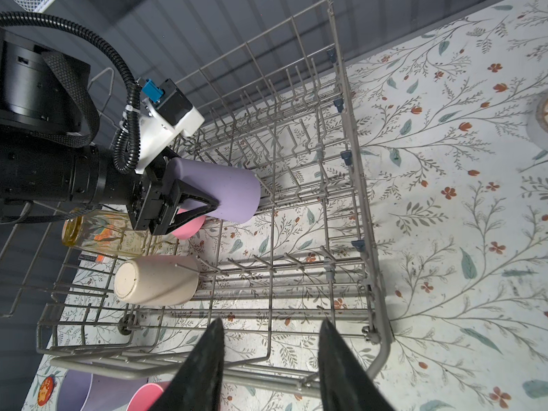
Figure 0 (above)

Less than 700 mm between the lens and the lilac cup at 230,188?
yes
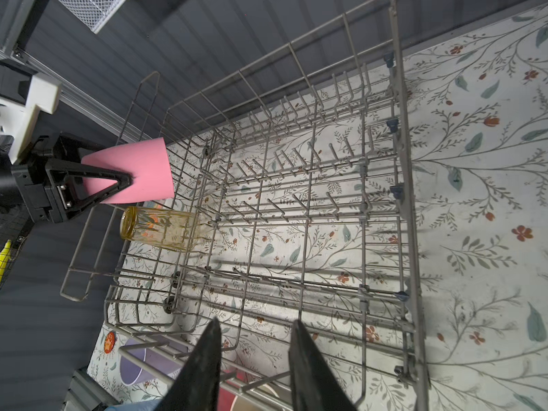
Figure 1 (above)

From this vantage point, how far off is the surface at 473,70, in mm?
approximately 381 mm
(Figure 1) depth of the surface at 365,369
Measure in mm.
approximately 289 mm
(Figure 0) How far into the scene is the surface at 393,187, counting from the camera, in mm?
approximately 353 mm
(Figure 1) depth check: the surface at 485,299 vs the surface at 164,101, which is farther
the surface at 164,101
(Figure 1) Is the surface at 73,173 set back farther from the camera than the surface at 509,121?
no
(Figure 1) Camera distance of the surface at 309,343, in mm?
approximately 80 mm
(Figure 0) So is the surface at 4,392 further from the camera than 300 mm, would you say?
yes
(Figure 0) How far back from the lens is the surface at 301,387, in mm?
approximately 169 mm
